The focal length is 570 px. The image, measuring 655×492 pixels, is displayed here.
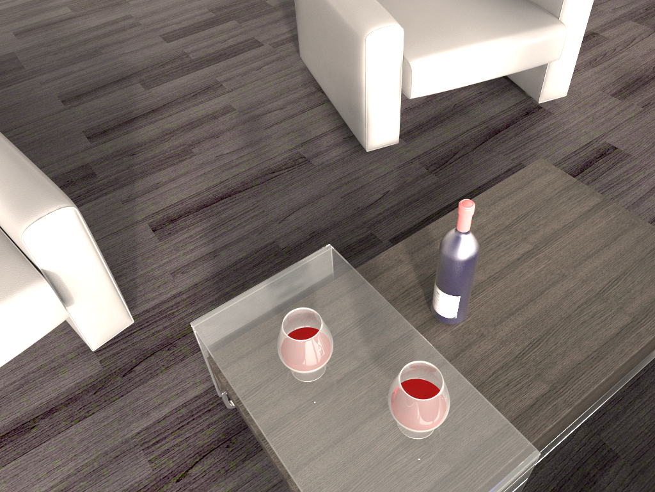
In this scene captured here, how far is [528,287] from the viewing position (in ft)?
4.78

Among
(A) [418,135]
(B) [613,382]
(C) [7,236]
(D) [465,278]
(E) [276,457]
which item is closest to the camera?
(E) [276,457]

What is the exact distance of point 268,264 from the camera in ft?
6.19

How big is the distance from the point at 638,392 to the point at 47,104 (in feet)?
8.62

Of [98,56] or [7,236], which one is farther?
[98,56]

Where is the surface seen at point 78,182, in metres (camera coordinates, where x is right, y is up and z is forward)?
(-0.99, 0.16, 2.24)

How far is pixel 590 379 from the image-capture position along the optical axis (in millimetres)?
1268

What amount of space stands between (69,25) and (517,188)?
8.98 feet

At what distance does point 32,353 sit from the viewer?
1691mm

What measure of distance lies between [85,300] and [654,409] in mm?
1522

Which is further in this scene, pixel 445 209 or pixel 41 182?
pixel 445 209

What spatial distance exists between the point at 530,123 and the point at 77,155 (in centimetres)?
189

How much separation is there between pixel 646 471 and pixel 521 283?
525 mm

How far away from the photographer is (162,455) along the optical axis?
145 cm

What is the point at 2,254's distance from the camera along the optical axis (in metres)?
1.41

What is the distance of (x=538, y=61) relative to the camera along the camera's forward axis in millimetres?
2135

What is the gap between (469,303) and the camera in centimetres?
143

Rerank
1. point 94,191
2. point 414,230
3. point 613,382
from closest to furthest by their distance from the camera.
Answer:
1. point 613,382
2. point 414,230
3. point 94,191

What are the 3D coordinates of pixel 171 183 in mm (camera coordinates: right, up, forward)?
(-606, 157, 2206)

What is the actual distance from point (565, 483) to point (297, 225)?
44.3 inches

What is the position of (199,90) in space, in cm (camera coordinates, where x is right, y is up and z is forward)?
(-60, 63, 267)

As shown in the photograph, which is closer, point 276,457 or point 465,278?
point 276,457

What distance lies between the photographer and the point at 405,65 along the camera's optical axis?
1997 millimetres
